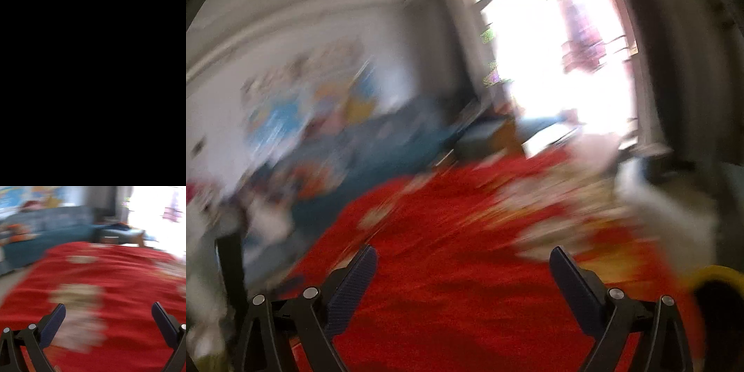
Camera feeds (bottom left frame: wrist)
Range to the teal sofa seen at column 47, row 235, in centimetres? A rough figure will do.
145 centimetres
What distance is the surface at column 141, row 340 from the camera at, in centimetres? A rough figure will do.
17 centimetres
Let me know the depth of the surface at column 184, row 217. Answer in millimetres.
1277 millimetres
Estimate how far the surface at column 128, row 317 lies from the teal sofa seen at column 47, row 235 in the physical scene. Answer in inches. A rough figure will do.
65 inches
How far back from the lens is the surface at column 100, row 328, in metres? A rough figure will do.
0.20 metres
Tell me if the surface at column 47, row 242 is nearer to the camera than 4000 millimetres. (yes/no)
Yes
